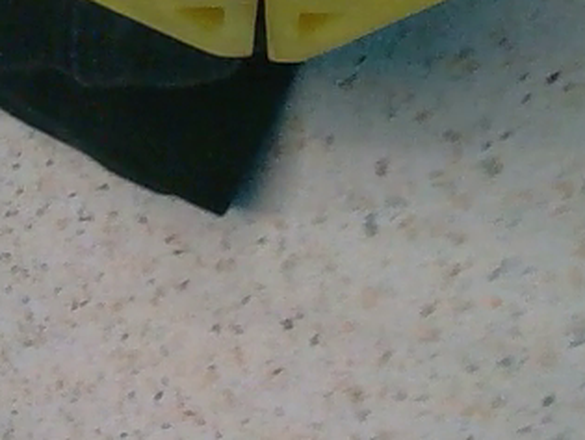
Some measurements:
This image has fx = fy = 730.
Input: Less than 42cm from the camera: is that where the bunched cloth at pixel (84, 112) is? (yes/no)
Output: yes
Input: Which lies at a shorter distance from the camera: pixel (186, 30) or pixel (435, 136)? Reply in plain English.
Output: Pixel (186, 30) is nearer.
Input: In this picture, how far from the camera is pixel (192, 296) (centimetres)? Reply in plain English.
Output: It's 17.4cm away.
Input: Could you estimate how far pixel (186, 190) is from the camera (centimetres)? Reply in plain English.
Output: The depth is 17.0cm.
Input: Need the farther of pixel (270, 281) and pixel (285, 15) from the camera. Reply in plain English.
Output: Pixel (270, 281) is further.
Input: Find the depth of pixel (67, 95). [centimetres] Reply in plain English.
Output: I'd estimate 18.5cm.
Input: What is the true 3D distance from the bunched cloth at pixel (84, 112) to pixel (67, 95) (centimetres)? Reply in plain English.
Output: That's roughly 0.7cm.
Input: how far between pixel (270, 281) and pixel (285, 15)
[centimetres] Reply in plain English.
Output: Roughly 9.0cm in a straight line.
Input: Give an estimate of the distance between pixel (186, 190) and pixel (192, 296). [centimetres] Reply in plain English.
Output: ~2.6cm
